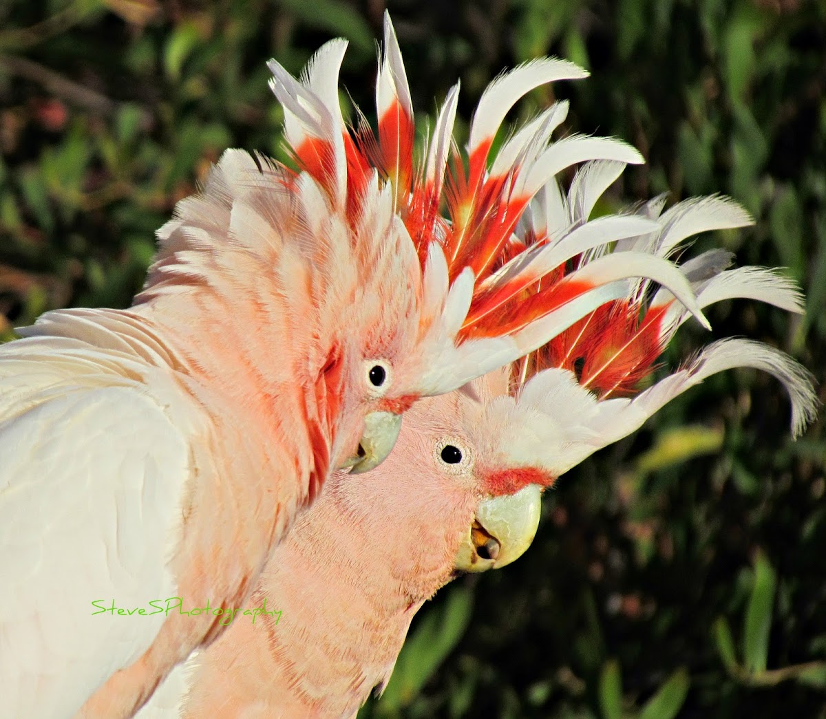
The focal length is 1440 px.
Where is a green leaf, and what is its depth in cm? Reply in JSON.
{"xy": [428, 648], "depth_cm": 46.0}
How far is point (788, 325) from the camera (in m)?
0.434
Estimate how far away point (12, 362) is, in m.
0.307
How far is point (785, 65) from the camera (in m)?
0.445
